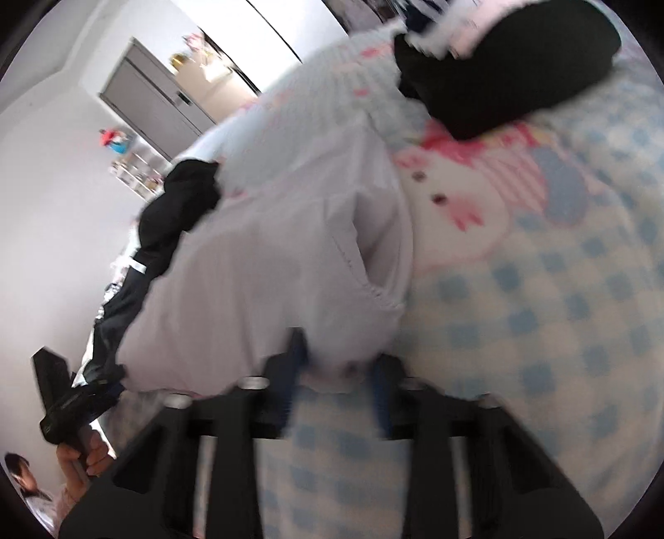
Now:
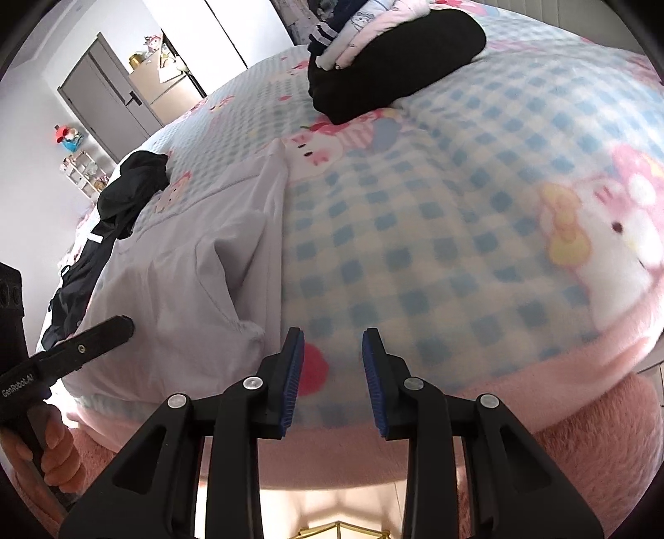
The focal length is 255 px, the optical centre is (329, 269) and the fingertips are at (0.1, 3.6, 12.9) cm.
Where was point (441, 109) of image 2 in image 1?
[625, 157]
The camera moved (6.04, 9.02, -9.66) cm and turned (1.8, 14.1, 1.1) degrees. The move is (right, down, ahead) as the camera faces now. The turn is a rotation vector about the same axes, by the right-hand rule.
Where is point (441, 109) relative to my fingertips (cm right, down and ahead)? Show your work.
Same point in image 1: (625, 157)
Lens distortion: large, but it mostly cancels out here
Corrected for the turn = (625, 157) rotated by (-1.8, -14.1, -1.1) degrees = (505, 184)
Disparity in y = 184 - 109 = 75 px
Pixels from centre = 184 - 269 = -85 px
Depth = (focal length * move down - pixels from centre * move ahead) / disparity = (255 * 9.02 - (-85) * (-9.66)) / 75 = (2300.1 - 821.1) / 75 = 1479 / 75 = 19.7 cm
Right of the camera ~ 11.1 cm
Down from the camera ~ -15.8 cm
Offset = (right, down, depth) - fingertips = (11.1, -15.8, 19.7) - (0.1, 3.6, 12.9) = (11.0, -19.4, 6.8) cm
Between the fingers? no
